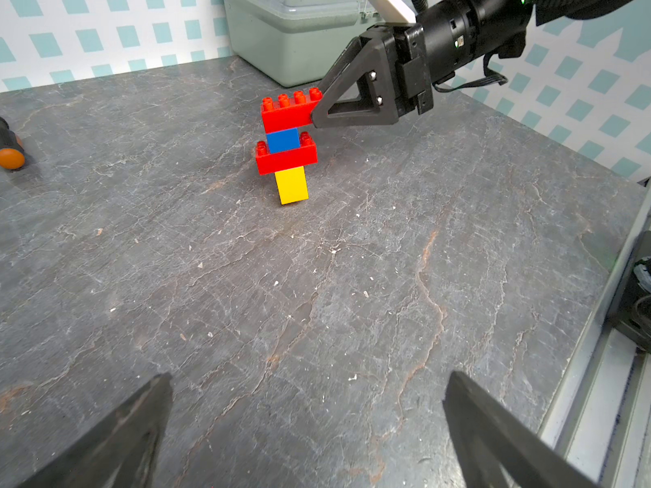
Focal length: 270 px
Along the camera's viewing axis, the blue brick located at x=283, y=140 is 28cm out.
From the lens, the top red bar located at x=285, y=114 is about 26cm away.
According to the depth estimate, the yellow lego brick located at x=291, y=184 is 31cm from the camera.
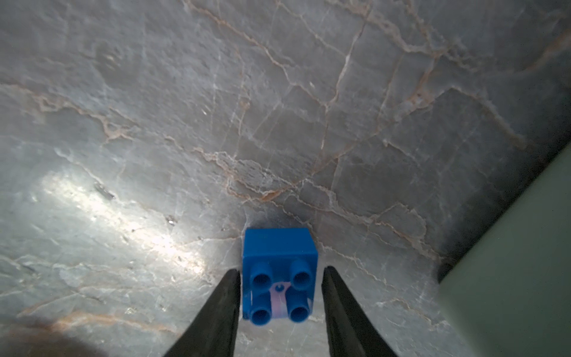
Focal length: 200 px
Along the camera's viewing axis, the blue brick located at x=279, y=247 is 9cm out.
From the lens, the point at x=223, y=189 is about 9cm away.
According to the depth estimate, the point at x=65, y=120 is 8cm from the camera.
